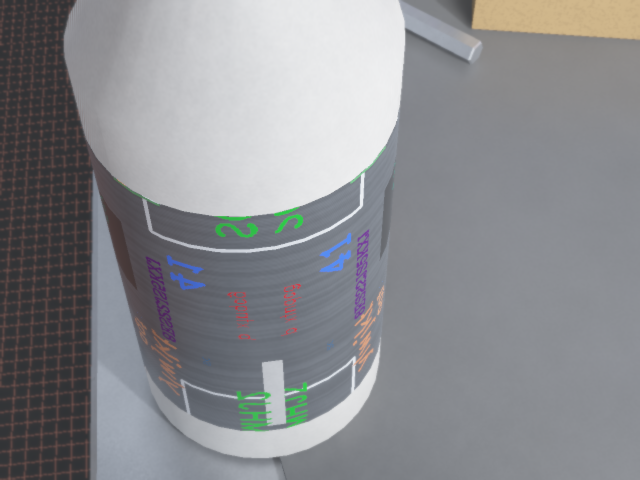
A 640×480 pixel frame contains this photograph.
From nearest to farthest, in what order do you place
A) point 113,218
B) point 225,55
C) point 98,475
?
point 225,55
point 113,218
point 98,475

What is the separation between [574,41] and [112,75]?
0.225 metres

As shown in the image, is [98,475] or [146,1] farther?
[98,475]

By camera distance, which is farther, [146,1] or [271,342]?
[271,342]

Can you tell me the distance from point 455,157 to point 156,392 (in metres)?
0.123

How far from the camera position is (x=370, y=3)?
19.0 centimetres

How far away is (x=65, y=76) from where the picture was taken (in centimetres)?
128.7

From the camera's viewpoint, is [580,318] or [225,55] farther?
[580,318]

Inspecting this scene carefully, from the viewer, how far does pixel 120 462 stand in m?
0.278

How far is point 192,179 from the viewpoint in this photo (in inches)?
7.45

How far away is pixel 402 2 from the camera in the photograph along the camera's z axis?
0.370m

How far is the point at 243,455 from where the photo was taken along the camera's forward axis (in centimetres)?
27.5

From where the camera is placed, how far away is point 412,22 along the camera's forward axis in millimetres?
366

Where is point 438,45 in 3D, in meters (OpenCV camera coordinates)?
(0.040, -0.066, 0.364)

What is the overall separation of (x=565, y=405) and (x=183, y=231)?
131mm

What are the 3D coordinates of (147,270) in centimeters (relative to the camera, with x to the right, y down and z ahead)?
(-3.5, 0.6, 22.1)

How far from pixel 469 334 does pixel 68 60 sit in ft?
0.481

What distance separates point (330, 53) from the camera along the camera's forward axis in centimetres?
18.2

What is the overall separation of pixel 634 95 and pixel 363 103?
192 millimetres

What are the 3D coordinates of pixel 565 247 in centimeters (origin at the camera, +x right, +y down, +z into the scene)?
(7.2, 0.2, 31.7)

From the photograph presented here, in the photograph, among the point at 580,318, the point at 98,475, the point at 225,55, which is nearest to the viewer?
the point at 225,55

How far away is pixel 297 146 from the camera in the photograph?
7.28 inches

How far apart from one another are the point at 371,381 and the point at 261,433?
0.115ft
